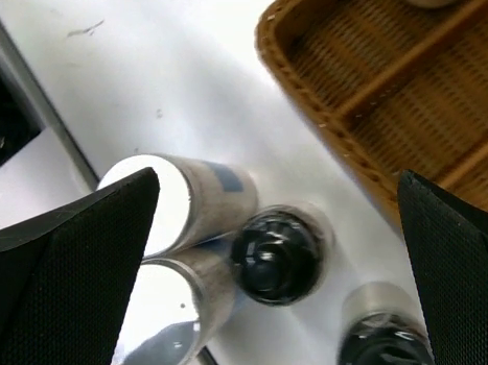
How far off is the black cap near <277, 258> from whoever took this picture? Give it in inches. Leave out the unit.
9.2
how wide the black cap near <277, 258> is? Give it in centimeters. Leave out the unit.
5.2
